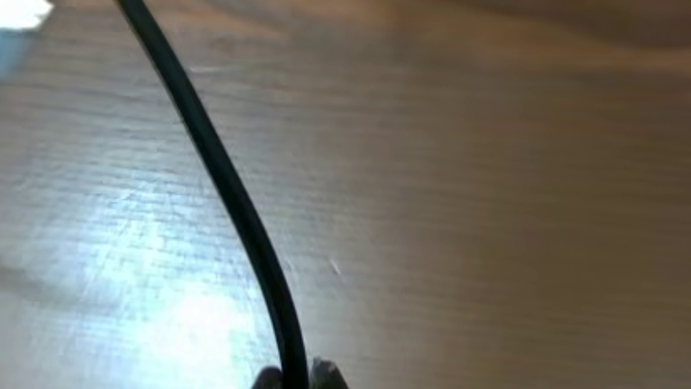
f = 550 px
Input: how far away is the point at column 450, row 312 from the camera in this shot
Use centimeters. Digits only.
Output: 20.8
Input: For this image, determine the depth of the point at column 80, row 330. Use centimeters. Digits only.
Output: 19.7
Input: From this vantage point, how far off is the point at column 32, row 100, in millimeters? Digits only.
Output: 167
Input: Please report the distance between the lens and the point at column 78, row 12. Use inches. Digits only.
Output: 6.3
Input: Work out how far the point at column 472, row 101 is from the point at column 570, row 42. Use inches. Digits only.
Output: 1.3
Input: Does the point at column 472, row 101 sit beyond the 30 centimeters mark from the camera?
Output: No.
